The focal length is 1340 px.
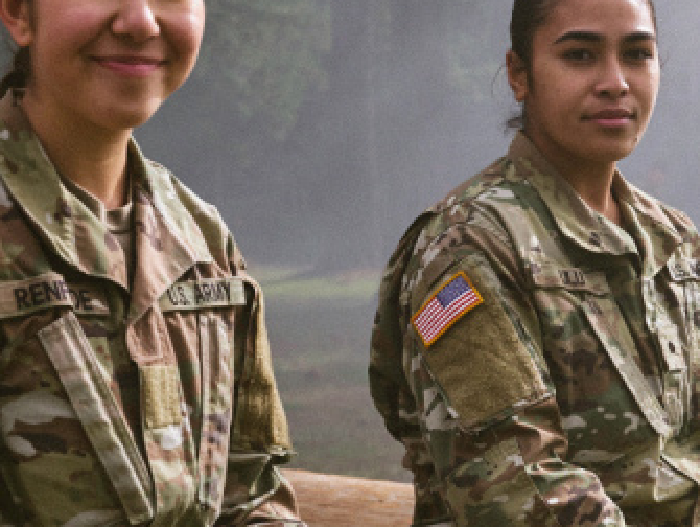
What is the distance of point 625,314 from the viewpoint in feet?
9.22

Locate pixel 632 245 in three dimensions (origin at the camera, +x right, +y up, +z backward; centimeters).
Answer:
(59, 4, -284)

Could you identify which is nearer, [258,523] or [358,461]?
[258,523]

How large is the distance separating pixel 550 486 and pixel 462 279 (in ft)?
1.44

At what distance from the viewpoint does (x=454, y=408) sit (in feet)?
8.39

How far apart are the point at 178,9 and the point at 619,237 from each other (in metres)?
1.19

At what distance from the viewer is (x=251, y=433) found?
2188mm

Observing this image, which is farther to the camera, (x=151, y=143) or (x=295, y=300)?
(x=151, y=143)

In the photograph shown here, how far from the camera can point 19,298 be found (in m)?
1.87

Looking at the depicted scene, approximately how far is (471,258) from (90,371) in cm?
98

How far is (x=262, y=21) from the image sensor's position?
817 inches

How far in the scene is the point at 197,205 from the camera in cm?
228

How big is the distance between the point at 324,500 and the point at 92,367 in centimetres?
234

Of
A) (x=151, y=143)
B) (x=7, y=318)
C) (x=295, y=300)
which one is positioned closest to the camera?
(x=7, y=318)

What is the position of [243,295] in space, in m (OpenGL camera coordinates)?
(-0.17, -0.05, -2.20)

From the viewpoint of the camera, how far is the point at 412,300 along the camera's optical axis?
2.76m

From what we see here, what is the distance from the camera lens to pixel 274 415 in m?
2.22

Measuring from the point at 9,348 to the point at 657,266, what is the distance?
1.54 meters

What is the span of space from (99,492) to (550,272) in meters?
1.17

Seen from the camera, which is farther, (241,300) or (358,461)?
(358,461)

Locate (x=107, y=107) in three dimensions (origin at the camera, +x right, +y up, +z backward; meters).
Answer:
(-0.36, 0.23, -2.00)

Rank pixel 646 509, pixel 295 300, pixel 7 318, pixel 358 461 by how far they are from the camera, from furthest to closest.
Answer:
pixel 295 300 > pixel 358 461 > pixel 646 509 > pixel 7 318

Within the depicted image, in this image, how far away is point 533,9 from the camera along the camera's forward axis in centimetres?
292
